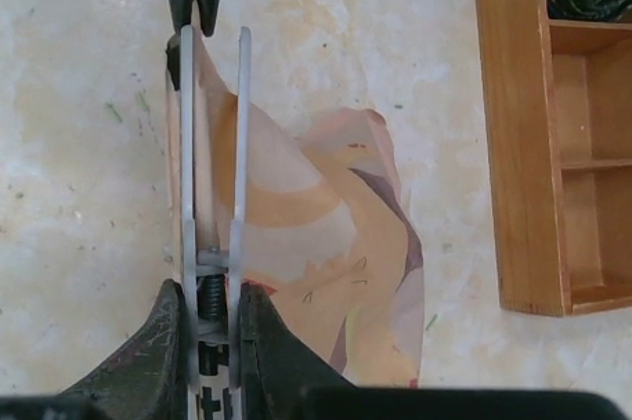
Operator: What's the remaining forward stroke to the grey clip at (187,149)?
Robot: 2.5cm forward.
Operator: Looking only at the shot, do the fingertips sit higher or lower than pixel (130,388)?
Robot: In the shot, the fingertips appear higher than pixel (130,388).
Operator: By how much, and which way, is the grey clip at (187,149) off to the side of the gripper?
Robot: Best guess: 1.0cm to the left.
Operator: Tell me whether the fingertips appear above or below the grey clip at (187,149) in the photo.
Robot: In the photo, the fingertips are below the grey clip at (187,149).
